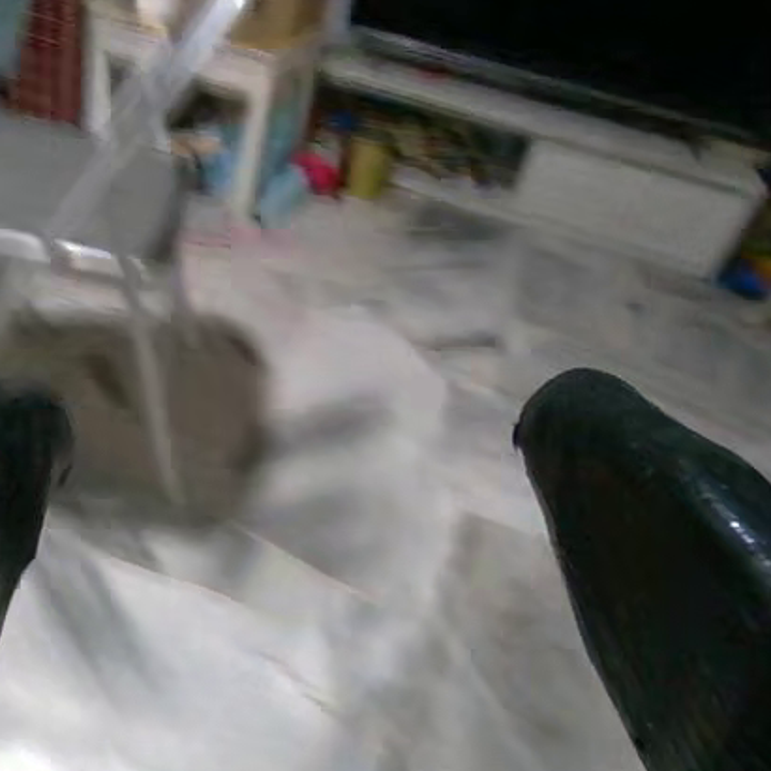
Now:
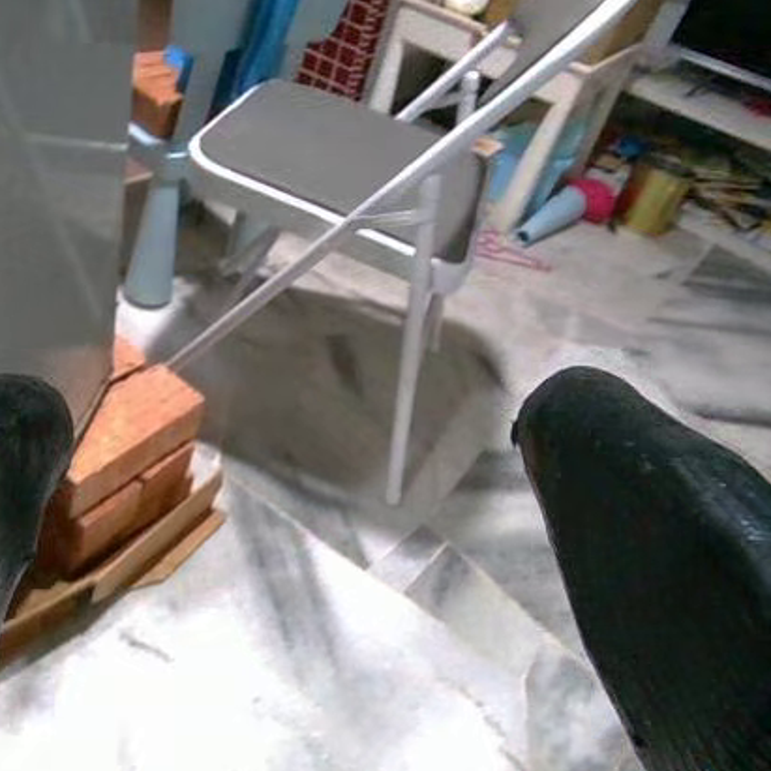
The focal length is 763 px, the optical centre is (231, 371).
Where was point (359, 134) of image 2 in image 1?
[47, 155]
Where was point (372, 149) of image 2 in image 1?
[69, 165]
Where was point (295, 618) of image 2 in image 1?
[95, 638]
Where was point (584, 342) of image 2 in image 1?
[327, 305]
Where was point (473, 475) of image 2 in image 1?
[243, 453]
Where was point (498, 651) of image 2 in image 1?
[292, 610]
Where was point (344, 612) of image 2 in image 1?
[141, 617]
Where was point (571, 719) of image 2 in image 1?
[372, 655]
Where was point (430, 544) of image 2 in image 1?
[214, 529]
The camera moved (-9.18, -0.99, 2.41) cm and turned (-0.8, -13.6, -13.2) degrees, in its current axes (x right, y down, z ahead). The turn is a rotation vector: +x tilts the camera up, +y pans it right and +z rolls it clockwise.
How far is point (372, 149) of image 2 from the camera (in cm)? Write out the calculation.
In image 1: (69, 165)
Lens distortion: small
Without the rotation = (69, 165) rotated by (0.8, 13.6, 13.2) degrees = (302, 146)
Disparity in x = 302 - 372 = -70 px
Pixels from centre = 302 - 231 = 71 px
Depth = (focal length × move right - pixels from centre × move ahead) / disparity = (763 × (-9.18) - 71 × 2.41) / (-70) = (-7004.34 - 171.11) / (-70) = -7175.45 / (-70) = 102.5 cm
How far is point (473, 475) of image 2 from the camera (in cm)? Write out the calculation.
In image 1: (243, 453)
Lens distortion: small
Without the rotation = (243, 453) rotated by (0.8, 13.6, 13.2) degrees = (408, 466)
Disparity in x = 408 - 473 = -65 px
Pixels from centre = 408 - 231 = 177 px
Depth = (focal length × move right - pixels from centre × move ahead) / disparity = (763 × (-9.18) - 177 × 2.41) / (-65) = (-7004.34 - 426.57) / (-65) = -7430.91 / (-65) = 114.3 cm
